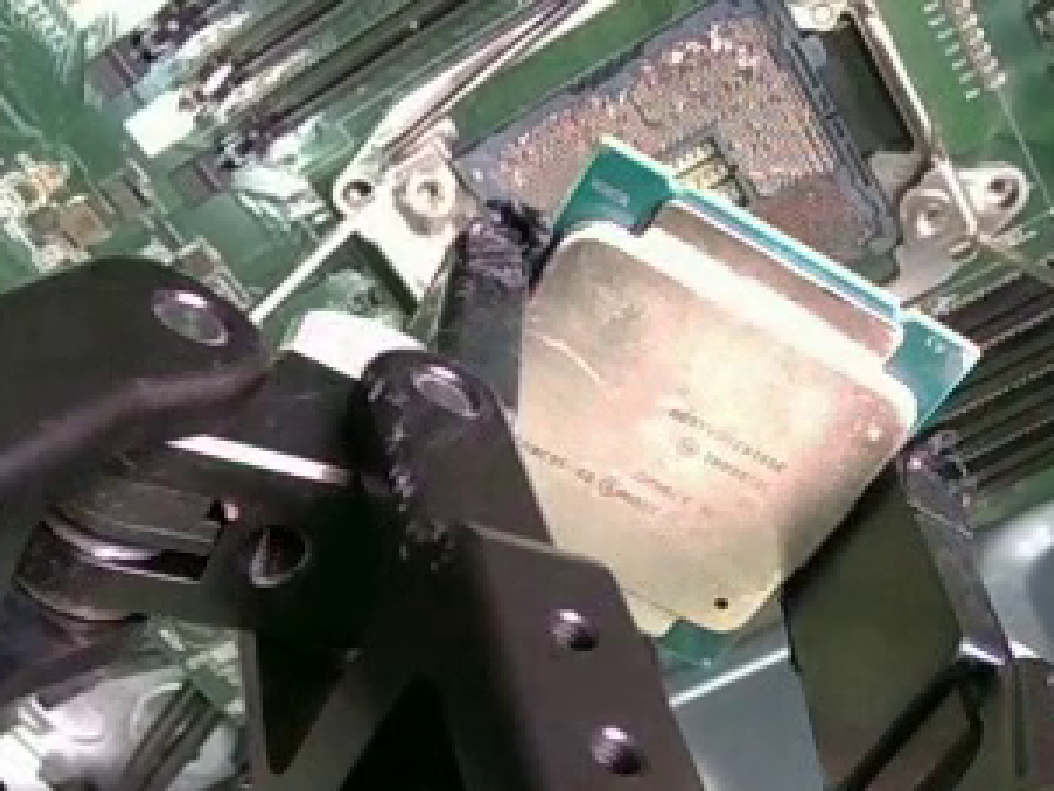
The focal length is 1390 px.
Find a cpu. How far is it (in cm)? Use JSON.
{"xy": [705, 439], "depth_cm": 14.7}
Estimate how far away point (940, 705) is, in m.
0.13
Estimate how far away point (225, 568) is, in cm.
10.9
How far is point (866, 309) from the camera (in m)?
0.14
